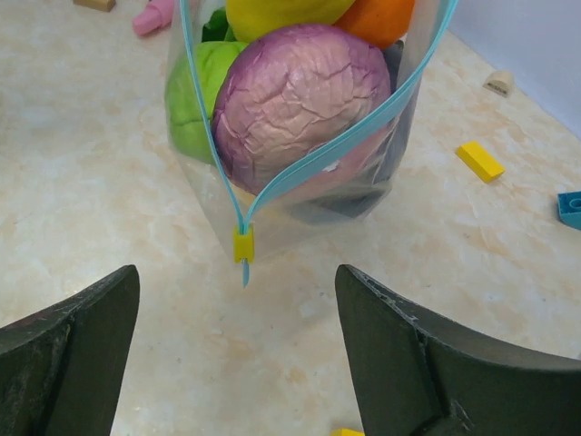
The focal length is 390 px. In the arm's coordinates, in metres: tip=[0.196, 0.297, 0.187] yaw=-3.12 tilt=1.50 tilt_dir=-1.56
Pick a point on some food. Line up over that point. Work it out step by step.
Food: pixel (286, 108)
Spot straight below the gripper: (207, 386)
Gap right in the picture ≈ 0.011 m
Gap up in the picture ≈ 0.045 m
Picture right, in the arm's axes = (cos(yaw), sin(yaw)) = (cos(-3.12), sin(-3.12)) = (-1.000, -0.022)
Picture up, in the arm's axes = (-sin(yaw), cos(yaw)) = (0.022, -1.000)
Move = gap right × picture right + gap up × picture up = 0.011 × (-1.000, -0.022) + 0.045 × (0.022, -1.000) = (-0.010, -0.045) m
Target = tip + move = (0.196, 0.297) + (-0.010, -0.045) = (0.186, 0.252) m
Length of the move = √((-0.010)² + (-0.045)²) = 0.046 m
Lined up already (within 0.02 m)? 0.046 ≥ 0.02, so no
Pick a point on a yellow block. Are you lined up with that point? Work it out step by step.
Yellow block: pixel (473, 154)
Spot straight below the gripper: (207, 386)
Gap right in the picture ≈ 0.284 m
Gap up in the picture ≈ 0.250 m
Picture right, in the arm's axes = (cos(yaw), sin(yaw)) = (cos(-3.12), sin(-3.12)) = (-1.000, -0.022)
Picture up, in the arm's axes = (-sin(yaw), cos(yaw)) = (0.022, -1.000)
Move = gap right × picture right + gap up × picture up = 0.284 × (-1.000, -0.022) + 0.250 × (0.022, -1.000) = (-0.278, -0.256) m
Target = tip + move = (0.196, 0.297) + (-0.278, -0.256) = (-0.082, 0.041) m
Length of the move = √((-0.278)² + (-0.256)²) = 0.378 m
Lined up (within 0.02 m)? 0.378 ≥ 0.02, so no
